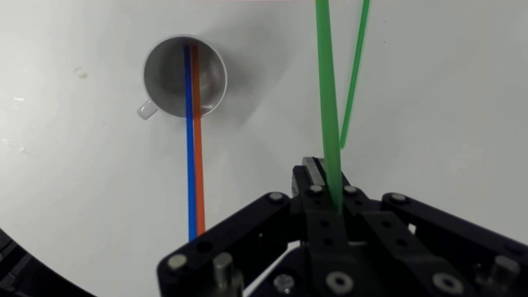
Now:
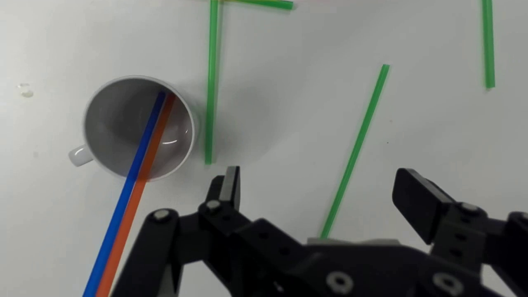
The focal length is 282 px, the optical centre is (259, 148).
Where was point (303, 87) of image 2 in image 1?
[303, 13]
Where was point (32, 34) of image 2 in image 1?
[71, 22]
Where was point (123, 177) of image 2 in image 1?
[183, 118]
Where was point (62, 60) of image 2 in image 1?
[100, 38]
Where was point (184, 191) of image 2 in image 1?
[223, 125]
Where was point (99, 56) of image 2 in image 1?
[128, 27]
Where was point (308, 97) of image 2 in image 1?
[309, 22]
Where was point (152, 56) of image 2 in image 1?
[170, 17]
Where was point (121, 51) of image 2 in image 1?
[144, 19]
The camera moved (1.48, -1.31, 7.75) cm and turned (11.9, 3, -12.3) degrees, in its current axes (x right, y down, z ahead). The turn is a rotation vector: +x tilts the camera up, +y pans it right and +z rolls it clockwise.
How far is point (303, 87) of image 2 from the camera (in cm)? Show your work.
In image 1: (303, 13)
Lens distortion: small
Without the rotation = (303, 13) rotated by (-11.9, -3, 12.3) degrees = (305, 89)
Disparity in x = 305 - 303 = 2 px, too small to triangulate
Depth by eye ≈ 33.5 cm
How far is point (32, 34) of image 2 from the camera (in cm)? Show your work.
In image 1: (71, 22)
Lens distortion: small
Without the rotation = (71, 22) rotated by (-11.9, -3, 12.3) degrees = (89, 48)
Disparity in x = 89 - 32 = 57 px
Pixels from centre = 89 - 259 = -170 px
Depth = (focal length × move right - pixels from centre × move ahead) / disparity = (282 × 1.48 - (-170) × 7.75) / 57 = (417.36 - (-1317.5)) / 57 = 1734.86 / 57 = 30.4 cm
